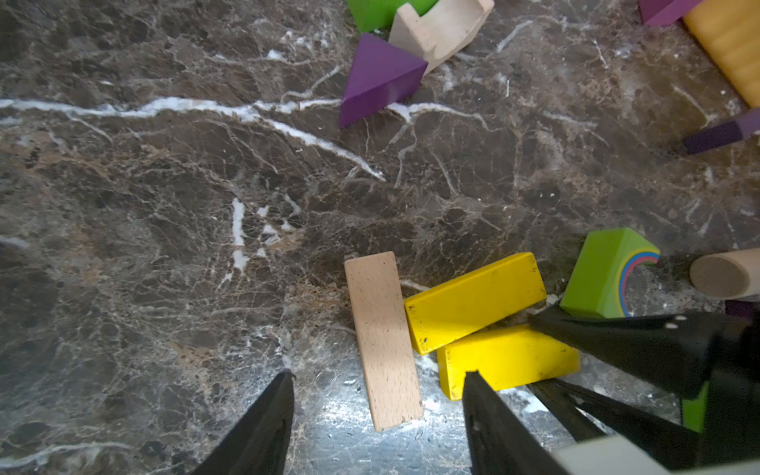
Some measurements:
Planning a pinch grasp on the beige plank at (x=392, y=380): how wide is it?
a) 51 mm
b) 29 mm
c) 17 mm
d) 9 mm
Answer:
b) 29 mm
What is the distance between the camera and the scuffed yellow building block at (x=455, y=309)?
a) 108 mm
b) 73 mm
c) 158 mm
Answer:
c) 158 mm
